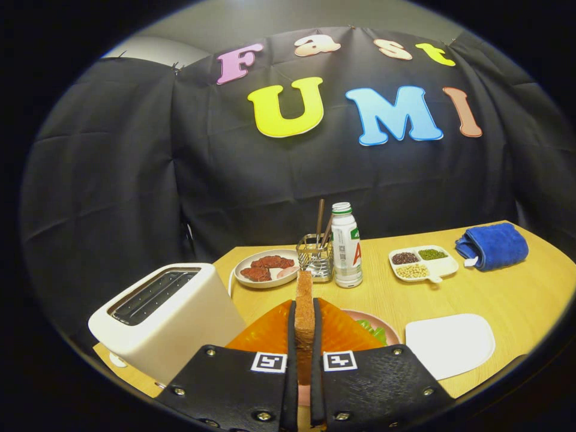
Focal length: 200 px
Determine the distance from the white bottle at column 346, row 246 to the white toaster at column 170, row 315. Roughly 343 mm
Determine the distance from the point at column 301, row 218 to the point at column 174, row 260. Roughly 676 mm
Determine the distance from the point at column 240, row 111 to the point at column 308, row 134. Roughly 354 mm
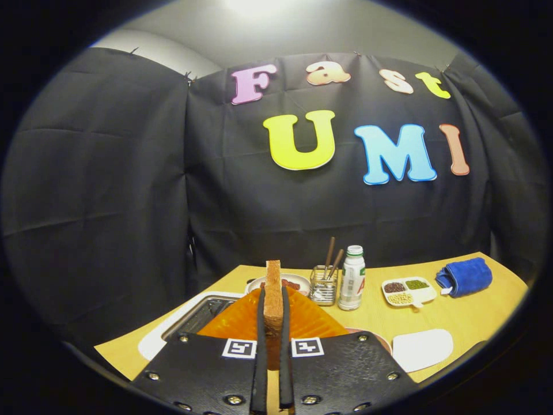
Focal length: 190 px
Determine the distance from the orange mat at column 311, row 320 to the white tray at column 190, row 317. Roughly 243 mm
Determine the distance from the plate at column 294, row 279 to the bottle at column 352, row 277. Roughly 274 mm
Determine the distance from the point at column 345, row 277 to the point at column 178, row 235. Roughly 835 mm
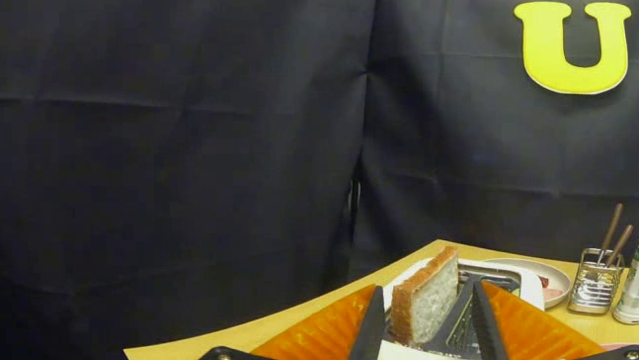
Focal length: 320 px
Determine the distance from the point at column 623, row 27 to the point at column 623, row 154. Roughly 417 mm
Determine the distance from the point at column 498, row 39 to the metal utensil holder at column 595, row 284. Roughly 765 mm
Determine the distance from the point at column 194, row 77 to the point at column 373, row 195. Roughly 670 mm
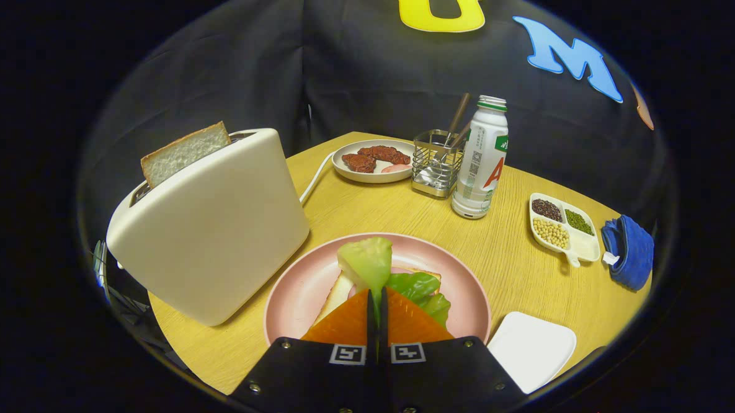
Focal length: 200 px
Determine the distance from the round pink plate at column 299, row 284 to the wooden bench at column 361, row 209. Roughly 179 mm
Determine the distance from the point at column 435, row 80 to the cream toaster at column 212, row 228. Roughly 662 mm
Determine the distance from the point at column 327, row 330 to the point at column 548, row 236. Roughly 329 mm
